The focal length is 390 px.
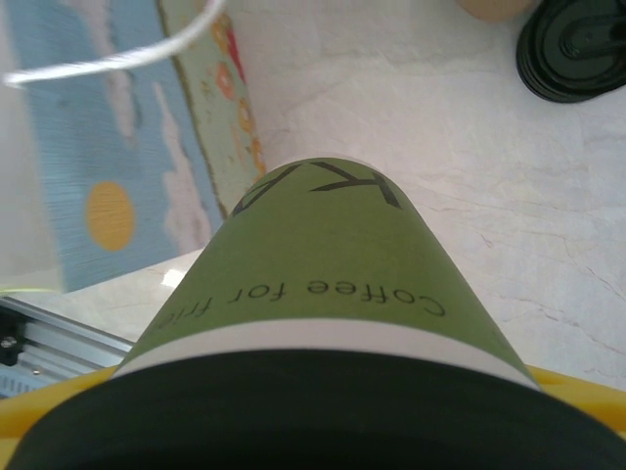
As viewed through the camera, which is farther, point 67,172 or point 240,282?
point 67,172

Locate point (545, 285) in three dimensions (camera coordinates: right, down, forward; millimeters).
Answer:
(224, 46, 360)

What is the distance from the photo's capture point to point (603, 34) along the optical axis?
0.949 ft

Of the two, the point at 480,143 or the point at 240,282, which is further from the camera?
the point at 480,143

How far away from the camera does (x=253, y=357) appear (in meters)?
0.054

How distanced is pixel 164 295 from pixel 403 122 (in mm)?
318

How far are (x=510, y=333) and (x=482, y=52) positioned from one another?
26.5cm

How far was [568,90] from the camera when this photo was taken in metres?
0.300

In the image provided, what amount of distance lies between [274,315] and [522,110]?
0.368 metres

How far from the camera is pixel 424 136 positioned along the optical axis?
14.30 inches

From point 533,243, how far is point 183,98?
32.6cm

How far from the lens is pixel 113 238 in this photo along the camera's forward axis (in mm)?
168

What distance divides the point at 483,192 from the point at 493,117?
6.8cm

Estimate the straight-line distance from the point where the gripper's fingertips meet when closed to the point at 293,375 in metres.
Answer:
0.045

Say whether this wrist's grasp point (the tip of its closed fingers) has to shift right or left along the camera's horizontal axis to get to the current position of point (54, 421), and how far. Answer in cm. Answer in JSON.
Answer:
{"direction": "left", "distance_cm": 4.4}

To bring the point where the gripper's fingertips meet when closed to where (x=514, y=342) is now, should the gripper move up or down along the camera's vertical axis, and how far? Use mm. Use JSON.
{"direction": "down", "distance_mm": 68}

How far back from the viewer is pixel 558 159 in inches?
13.53

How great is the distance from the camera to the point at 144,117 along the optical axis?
0.667 feet

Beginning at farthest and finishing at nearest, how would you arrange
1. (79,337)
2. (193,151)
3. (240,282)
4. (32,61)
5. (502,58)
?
(79,337)
(502,58)
(193,151)
(32,61)
(240,282)

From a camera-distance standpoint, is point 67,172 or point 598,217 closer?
point 67,172

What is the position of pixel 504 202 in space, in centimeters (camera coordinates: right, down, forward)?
(18.3, -3.2, 35.7)

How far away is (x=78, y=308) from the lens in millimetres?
463

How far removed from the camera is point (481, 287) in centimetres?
37.2

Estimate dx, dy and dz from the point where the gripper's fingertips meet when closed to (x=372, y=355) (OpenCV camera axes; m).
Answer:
(0.008, -0.018, -0.038)

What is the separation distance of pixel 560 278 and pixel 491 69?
0.669 ft

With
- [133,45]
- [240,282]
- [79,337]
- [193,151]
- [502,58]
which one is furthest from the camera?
[79,337]

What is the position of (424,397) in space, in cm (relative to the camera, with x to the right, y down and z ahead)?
(1.5, 2.1, 5.0)
